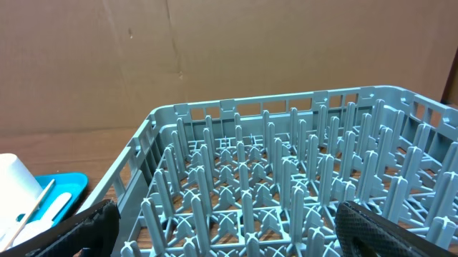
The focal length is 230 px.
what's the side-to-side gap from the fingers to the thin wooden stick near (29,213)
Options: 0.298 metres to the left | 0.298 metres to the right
0.298 metres to the left

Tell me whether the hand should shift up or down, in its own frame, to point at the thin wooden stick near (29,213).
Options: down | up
down

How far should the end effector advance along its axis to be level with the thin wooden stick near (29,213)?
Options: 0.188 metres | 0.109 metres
0.188 metres

